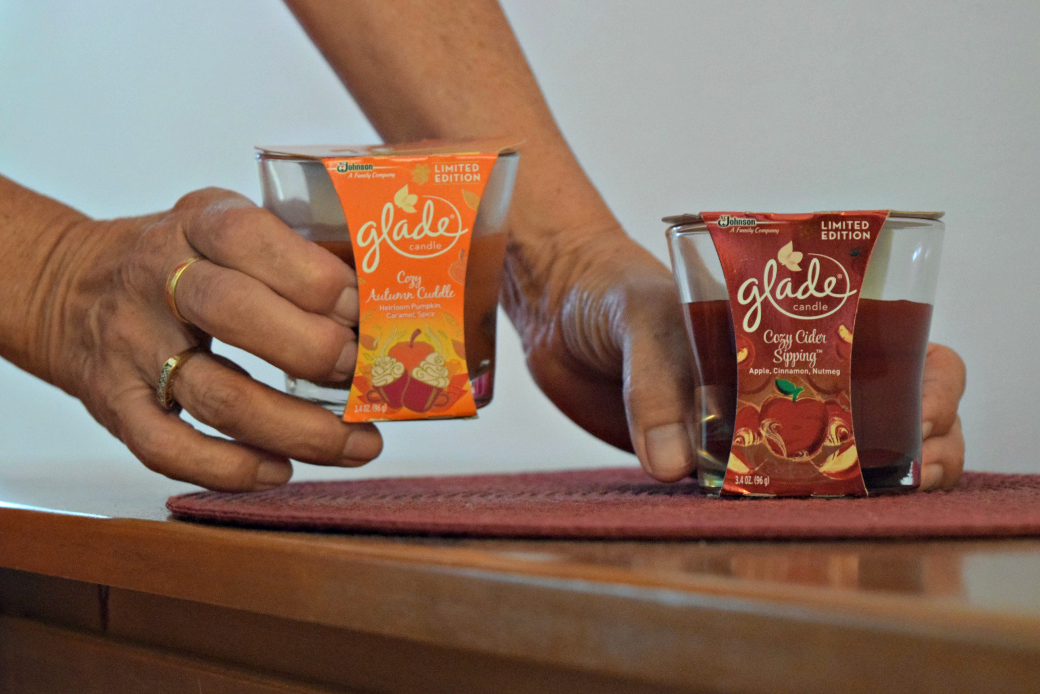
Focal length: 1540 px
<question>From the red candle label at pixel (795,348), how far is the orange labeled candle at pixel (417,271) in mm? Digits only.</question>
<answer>112</answer>
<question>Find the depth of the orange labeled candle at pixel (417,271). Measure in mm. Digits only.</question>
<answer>457</answer>
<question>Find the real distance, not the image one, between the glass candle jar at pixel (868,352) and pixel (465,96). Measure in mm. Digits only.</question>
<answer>261</answer>
